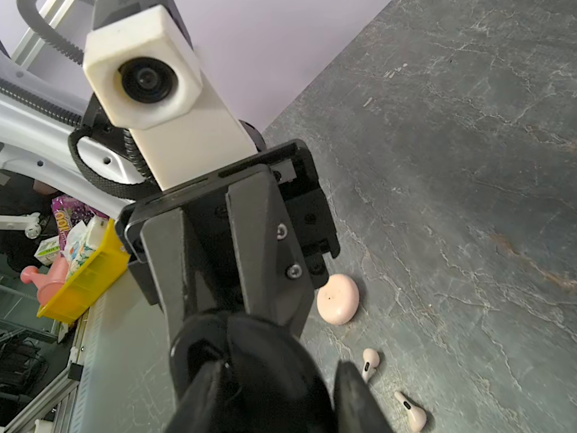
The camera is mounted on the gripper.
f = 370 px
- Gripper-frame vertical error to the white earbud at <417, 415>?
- 204 mm down.
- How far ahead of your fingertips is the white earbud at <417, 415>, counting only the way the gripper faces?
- 124 mm.
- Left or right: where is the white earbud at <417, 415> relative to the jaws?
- Right.
